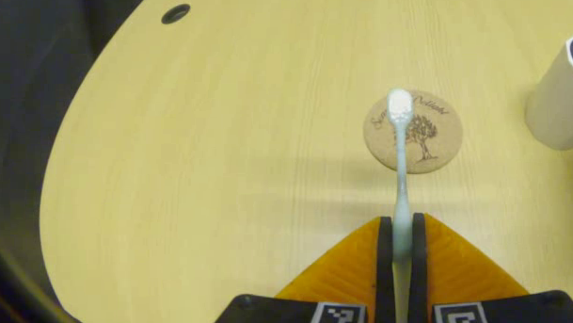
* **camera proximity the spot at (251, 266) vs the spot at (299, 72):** spot at (251, 266)
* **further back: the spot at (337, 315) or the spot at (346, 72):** spot at (346, 72)
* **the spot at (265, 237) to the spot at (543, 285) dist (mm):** 252
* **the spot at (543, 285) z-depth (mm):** 175
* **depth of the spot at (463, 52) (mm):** 288
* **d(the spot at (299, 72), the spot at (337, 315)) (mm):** 306
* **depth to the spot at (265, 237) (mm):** 271
